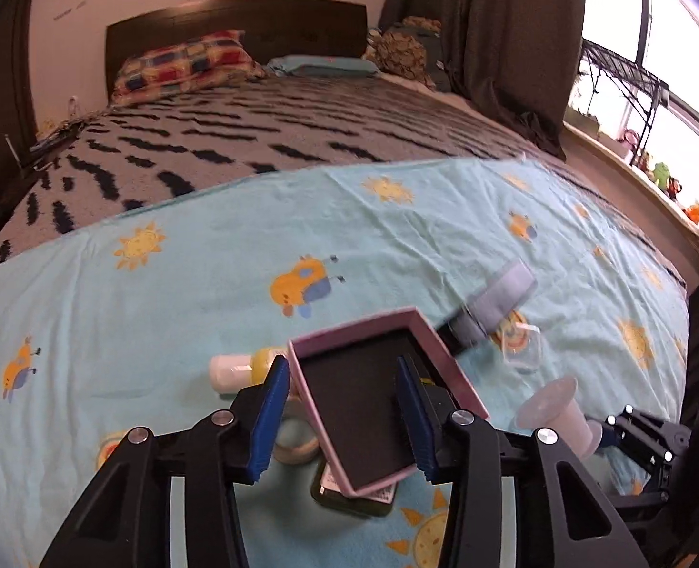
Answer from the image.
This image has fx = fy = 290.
Point column 205, row 261 is at a depth of 23.4 cm.
Point column 413, row 86 is at a depth of 121.0 cm.
Point column 280, row 215 is at a depth of 28.8 cm.
Point column 405, row 518 is at a depth of 11.8 cm.
Point column 154, row 377 is at a depth of 15.5 cm.
Point column 394, row 108 is at a depth of 75.7 cm.
